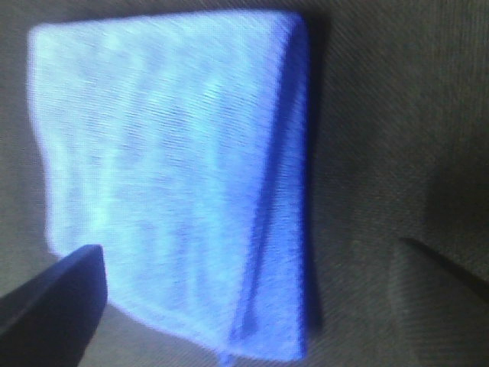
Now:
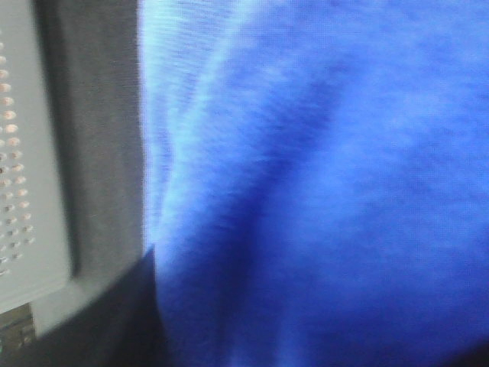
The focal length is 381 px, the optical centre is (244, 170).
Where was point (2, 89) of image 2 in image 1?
out of view
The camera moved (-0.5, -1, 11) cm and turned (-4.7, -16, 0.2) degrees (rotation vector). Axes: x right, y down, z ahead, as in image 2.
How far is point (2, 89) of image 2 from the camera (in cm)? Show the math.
Match in image 1: out of view, so can't triangulate
Estimated depth ≈ 27.0 cm
